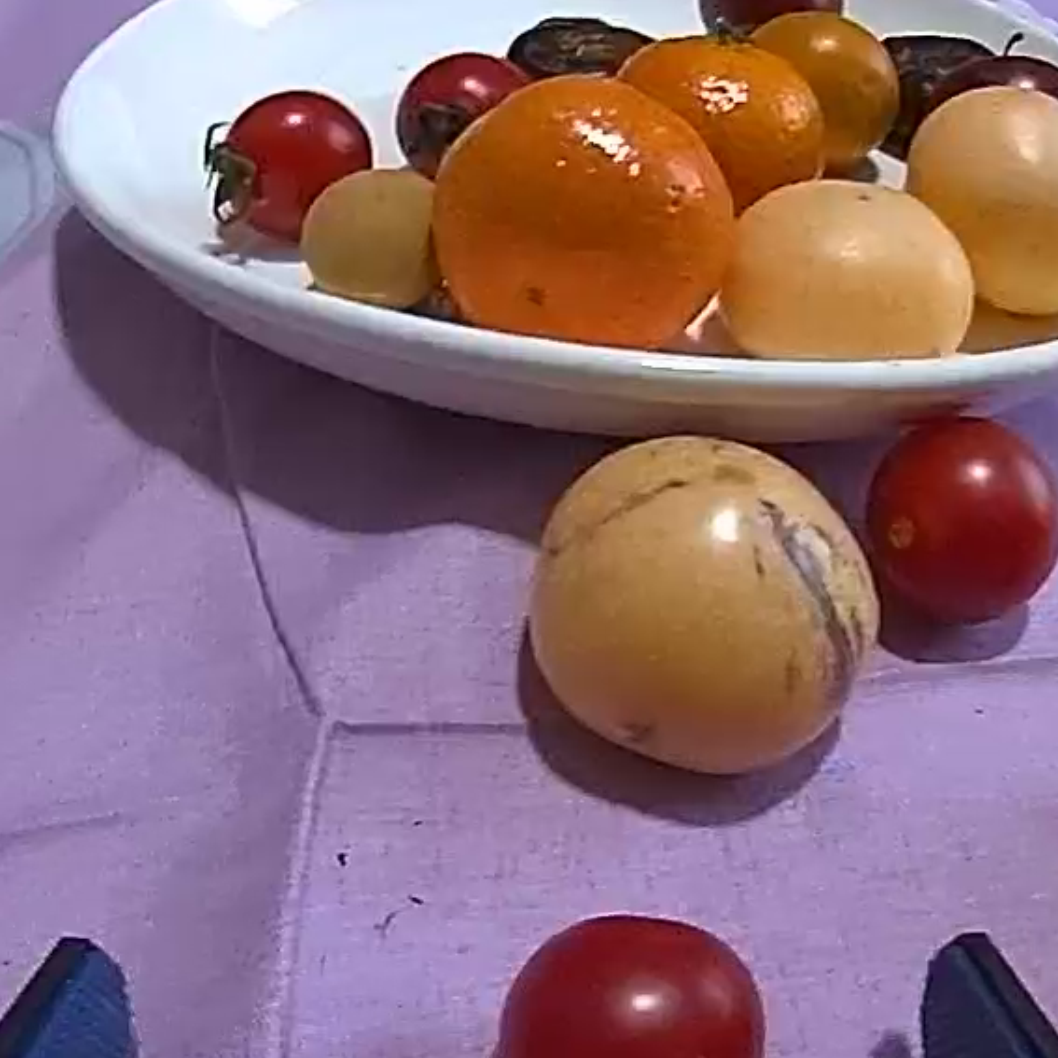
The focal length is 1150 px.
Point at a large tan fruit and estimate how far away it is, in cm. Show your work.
Position in the image: (702, 607)
Endpoints: (547, 523), (851, 686)
Size in the image = √((851 - 547)² + (686 - 523)²) = 345 px
Actual size ≈ 4.3 cm
Depth = focal length × actual size / size in the image = 1150 × 4.3 / 345 = 14.3 cm
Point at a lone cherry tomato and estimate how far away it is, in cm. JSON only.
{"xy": [631, 1045], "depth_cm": 10.2}
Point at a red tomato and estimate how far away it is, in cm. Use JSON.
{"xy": [963, 519], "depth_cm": 15.3}
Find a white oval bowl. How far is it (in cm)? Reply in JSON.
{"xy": [226, 62], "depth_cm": 25.6}
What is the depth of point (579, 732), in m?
0.155
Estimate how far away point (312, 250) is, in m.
0.191
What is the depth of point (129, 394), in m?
0.203
